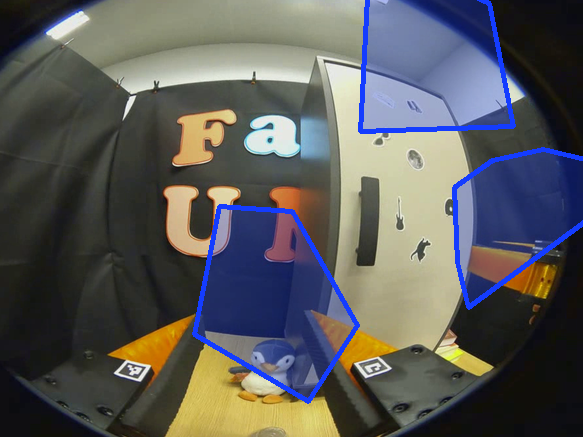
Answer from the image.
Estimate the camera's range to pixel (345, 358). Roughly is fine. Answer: 8 cm.
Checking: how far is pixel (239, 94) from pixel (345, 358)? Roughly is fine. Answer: 109 cm.
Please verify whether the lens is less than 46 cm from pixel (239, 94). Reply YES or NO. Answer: NO.
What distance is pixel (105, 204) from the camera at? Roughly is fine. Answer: 63 cm.
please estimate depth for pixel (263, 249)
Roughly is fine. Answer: 76 cm.
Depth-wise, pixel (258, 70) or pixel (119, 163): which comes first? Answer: Pixel (119, 163).
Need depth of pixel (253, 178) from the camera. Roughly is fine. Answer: 79 cm.
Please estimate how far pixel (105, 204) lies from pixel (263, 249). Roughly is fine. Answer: 72 cm.
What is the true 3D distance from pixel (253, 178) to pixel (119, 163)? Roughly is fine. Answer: 63 cm.
